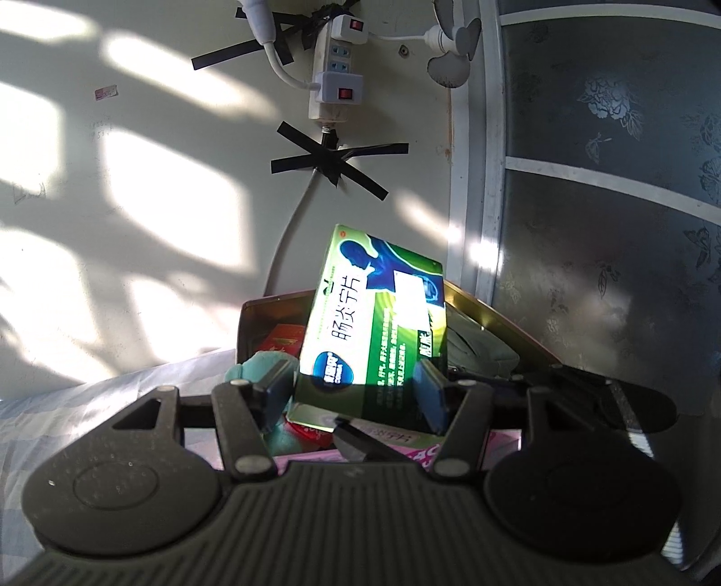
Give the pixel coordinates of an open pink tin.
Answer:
(504,445)

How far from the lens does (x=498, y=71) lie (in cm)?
46.2

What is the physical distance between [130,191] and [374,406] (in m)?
0.395

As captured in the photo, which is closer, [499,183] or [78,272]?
[78,272]

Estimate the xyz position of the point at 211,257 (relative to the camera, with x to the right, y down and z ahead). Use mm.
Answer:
(-193, -45, 433)

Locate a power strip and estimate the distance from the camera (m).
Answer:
(331, 77), 0.357 m

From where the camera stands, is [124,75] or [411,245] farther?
[411,245]

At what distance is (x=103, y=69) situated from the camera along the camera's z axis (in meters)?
0.263

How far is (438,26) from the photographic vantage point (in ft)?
1.026

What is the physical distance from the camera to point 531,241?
53.0 cm

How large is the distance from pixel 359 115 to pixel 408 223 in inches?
8.18

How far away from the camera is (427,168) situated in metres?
0.562

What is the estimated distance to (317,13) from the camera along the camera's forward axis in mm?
347

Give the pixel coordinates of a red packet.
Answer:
[284,338]

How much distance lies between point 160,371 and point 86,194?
267 mm

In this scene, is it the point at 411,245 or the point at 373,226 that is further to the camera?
the point at 411,245

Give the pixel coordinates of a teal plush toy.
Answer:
(257, 365)

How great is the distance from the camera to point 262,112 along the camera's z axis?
1.298 ft

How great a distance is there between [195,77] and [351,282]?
0.366 metres

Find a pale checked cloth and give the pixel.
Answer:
(68, 406)

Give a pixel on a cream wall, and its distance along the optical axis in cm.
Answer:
(135, 180), 34.5 cm

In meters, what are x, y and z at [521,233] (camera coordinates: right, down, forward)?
(0.305, -0.101, 0.546)

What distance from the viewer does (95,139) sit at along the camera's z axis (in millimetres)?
296
